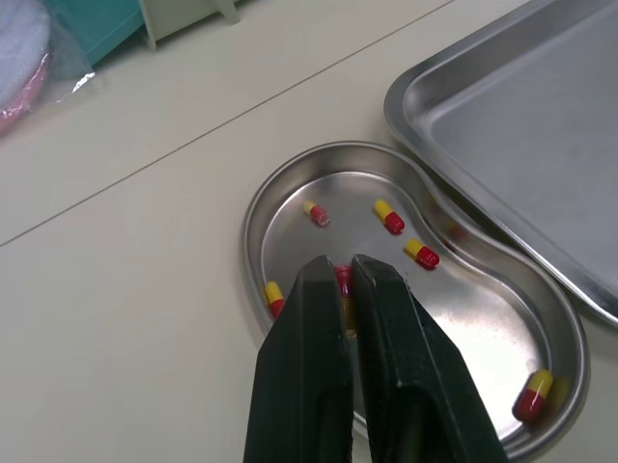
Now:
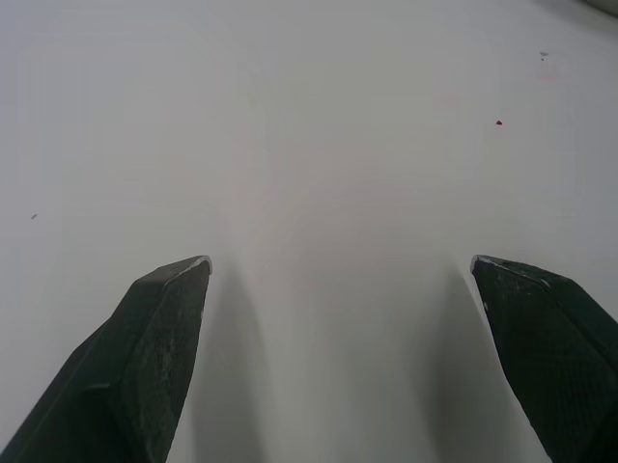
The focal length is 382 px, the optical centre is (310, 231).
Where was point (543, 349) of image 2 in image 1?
on the gripper
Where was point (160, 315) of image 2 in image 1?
on the gripper
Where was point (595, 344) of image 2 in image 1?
on the gripper
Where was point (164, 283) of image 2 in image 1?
on the gripper
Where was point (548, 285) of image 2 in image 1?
on the gripper
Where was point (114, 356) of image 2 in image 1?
on the gripper
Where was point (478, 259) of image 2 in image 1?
on the gripper
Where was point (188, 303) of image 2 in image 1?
on the gripper
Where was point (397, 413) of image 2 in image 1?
out of view
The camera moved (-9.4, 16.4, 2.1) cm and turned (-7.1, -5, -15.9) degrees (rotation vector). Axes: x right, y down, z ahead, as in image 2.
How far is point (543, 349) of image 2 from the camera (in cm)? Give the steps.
In image 1: it moves with the camera, so can't triangulate
Depth by eye ≈ 7.1 cm
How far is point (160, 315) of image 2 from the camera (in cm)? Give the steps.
In image 1: it moves with the camera, so can't triangulate
Depth by eye ≈ 6.9 cm
